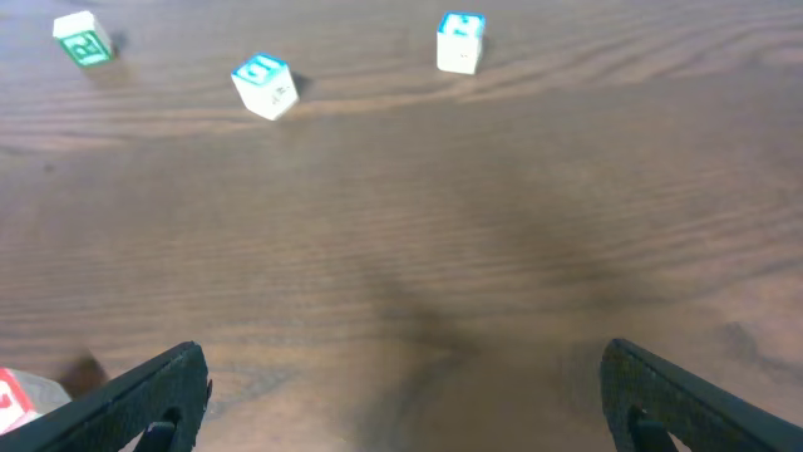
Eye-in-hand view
How much left-right adjustment before the fingers are lined up with the green block at x=84, y=48? Tell me briefly.

272 mm to the left or so.

How much left-right adjustment before the fingers are lined up with the red-edged block at x=31, y=394? Tell me briefly.

160 mm to the left or so.

how much further forward from the gripper tips to the red-edged block at x=31, y=394
Tell me briefly.

56 mm.

For the green block at x=84, y=48, give the up-or-down offset from the gripper's boresight in the wrist image. Tell me briefly.

65 mm up.

From the fingertips, how far forward (along the gripper axis) is the green block at x=84, y=48? Tell me briefly.

The green block at x=84, y=48 is 304 mm ahead.

in gripper-cam coordinates, is the red-edged block at x=31, y=394 an up move or a down move? Tell me briefly.

Looks like down.

